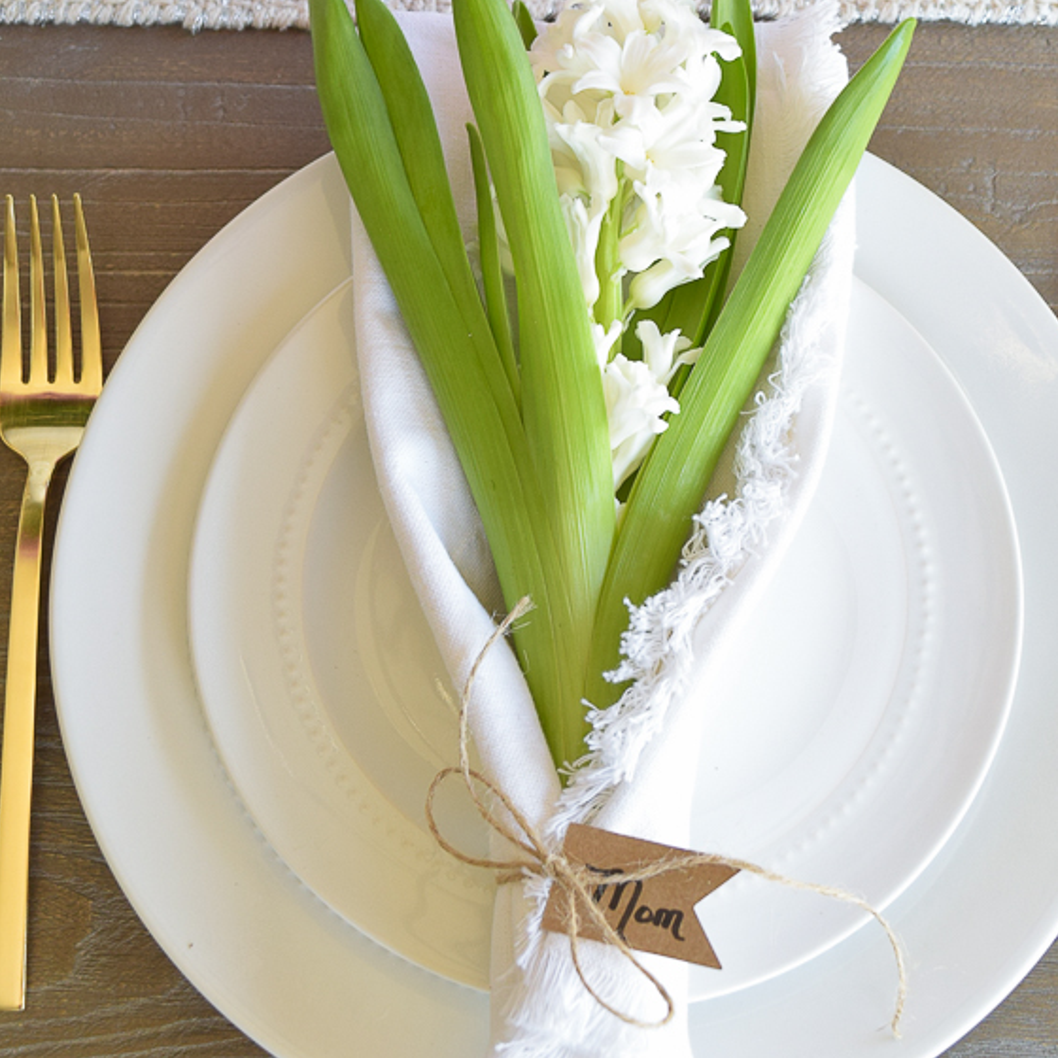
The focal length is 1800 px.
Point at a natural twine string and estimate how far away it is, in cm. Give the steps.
Location: (588, 875)
Edge pixels: (439, 771), (900, 1032)
Span in the image = √((900 - 439)² + (1032 - 771)²) = 530 px
Actual span ≈ 11.6 cm
Depth = focal length · actual span / span in the image = 1800 · 11.6 / 530 = 39.4 cm
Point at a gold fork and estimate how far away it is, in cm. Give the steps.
Location: (42, 450)
Edge pixels: (0, 1007), (55, 203)
Span in the image = √((55 - 0)² + (1007 - 203)²) = 806 px
Actual span ≈ 21.2 cm
Depth = focal length · actual span / span in the image = 1800 · 21.2 / 806 = 47.3 cm
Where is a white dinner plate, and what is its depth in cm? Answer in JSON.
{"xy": [435, 1017], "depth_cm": 41.9}
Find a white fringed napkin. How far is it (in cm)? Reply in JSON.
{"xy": [665, 630], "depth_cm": 41.3}
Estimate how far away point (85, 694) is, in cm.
44.0
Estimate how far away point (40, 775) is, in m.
0.460
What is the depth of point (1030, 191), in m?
0.535
